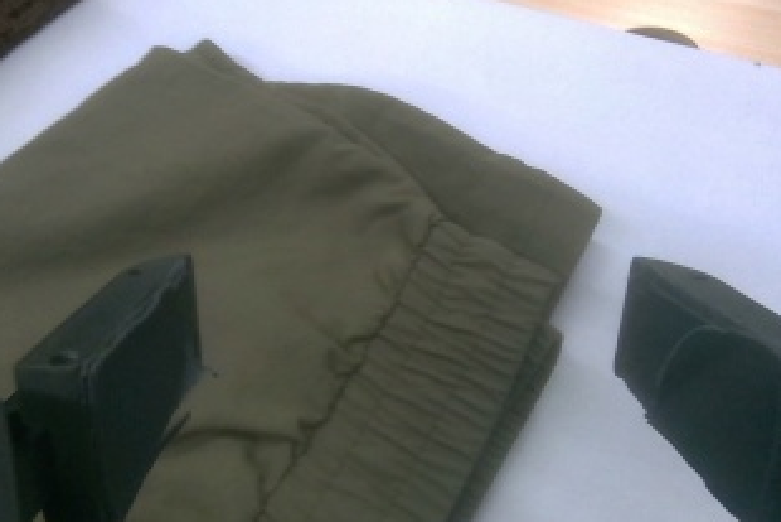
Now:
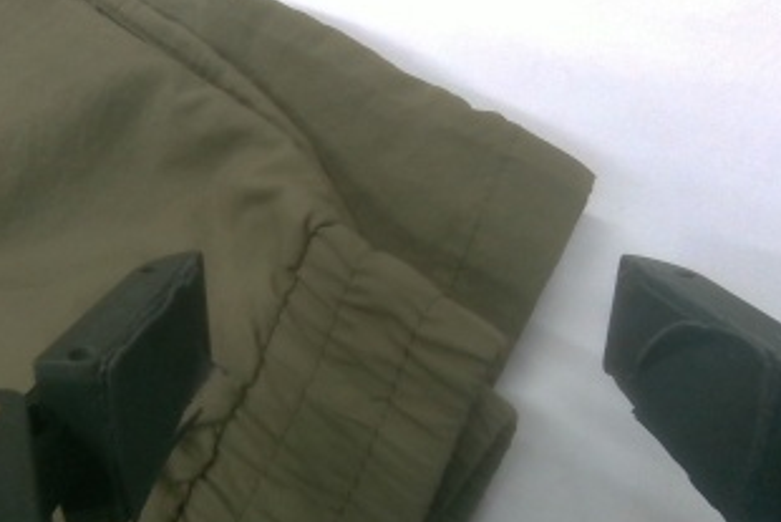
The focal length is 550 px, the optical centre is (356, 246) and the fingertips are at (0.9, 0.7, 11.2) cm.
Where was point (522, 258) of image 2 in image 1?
[559, 253]
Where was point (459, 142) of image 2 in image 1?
[520, 183]
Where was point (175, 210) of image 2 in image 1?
[315, 224]
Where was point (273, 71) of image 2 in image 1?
[391, 141]
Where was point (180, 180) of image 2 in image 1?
[324, 202]
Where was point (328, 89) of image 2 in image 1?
[434, 150]
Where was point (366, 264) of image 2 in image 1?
[471, 241]
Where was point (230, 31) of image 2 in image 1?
[362, 115]
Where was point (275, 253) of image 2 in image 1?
[404, 239]
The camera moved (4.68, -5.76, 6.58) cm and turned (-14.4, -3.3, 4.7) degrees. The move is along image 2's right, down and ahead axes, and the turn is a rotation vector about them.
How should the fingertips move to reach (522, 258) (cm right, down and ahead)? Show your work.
Match in image 1: (559, 253)
Lens distortion: small
Corrected for the turn = (559, 253) rotated by (14.4, 3.3, -4.7) degrees = (597, 91)
Disparity in y = 91 - 258 = -167 px
Pixels from centre = 91 - 246 = -155 px
Depth = (focal length * move down - pixels from centre * move ahead) / disparity = (550 * (-5.76) - (-155) * 6.58) / (-167) = (-3168 - (-1019.9)) / (-167) = -2148.1 / (-167) = 12.9 cm
Right of the camera = (x - centre x) * depth / focal length = (522 - 356) * 12.9 / 550 = 3.9 cm
Down from the camera = (y - centre y) * depth / focal length = (258 - 246) * 12.9 / 550 = 0.3 cm
From the fingertips = (right, down, depth) - fingertips = (3.9, 0.3, 12.9) - (0.9, 0.7, 11.2) = (3.0, -0.4, 1.7) cm
Between the fingers? no
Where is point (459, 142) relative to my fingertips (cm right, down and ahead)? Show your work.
Match in image 1: (520, 183)
Lens distortion: small
Corrected for the turn = (520, 183) rotated by (14.4, 3.3, -4.7) degrees = (555, 17)
Disparity in y = 17 - 142 = -125 px
Pixels from centre = 17 - 246 = -229 px
Depth = (focal length * move down - pixels from centre * move ahead) / disparity = (550 * (-5.76) - (-229) * 6.58) / (-125) = (-3168 - (-1506.82)) / (-125) = -1661.18 / (-125) = 13.3 cm
Right of the camera = (x - centre x) * depth / focal length = (459 - 356) * 13.3 / 550 = 2.5 cm
Down from the camera = (y - centre y) * depth / focal length = (142 - 246) * 13.3 / 550 = -2.5 cm
From the fingertips = (right, down, depth) - fingertips = (2.5, -2.5, 13.3) - (0.9, 0.7, 11.2) = (1.6, -3.2, 2.1) cm
Between the fingers? no
